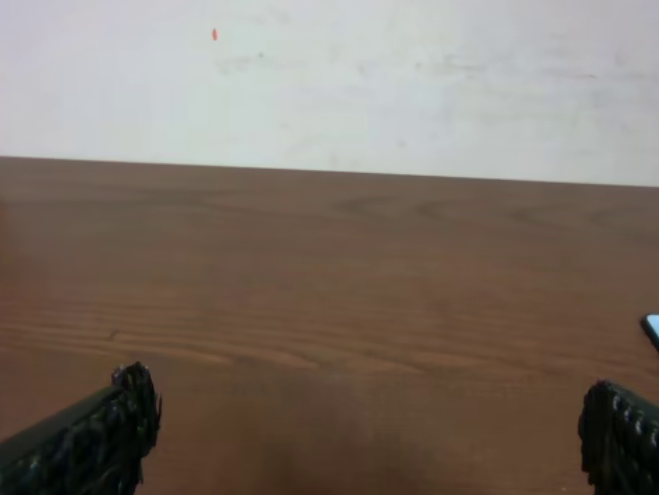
what depth is the pale wall at (x=367, y=71) at
(1) 21.7 in
(2) 10.0 in
(3) 31.9 in
(4) 14.8 in
(1)
farther from camera: pixel (x=173, y=20) or pixel (x=245, y=258)?
(1) pixel (x=245, y=258)
(2) pixel (x=173, y=20)
(2)
How far back from the lens is pixel (x=486, y=62)?
(1) 7.4 in
(2) 20.7 in
(3) 12.4 in
(2)
How far back from the lens is pixel (x=569, y=163)?
(1) 22.7 in
(2) 12.3 in
(1)
Measure how far pixel (x=355, y=81) and the pale wall at (x=367, y=71) are from each other.
(1) 0.7 in
(2) 1.2 in
(1)
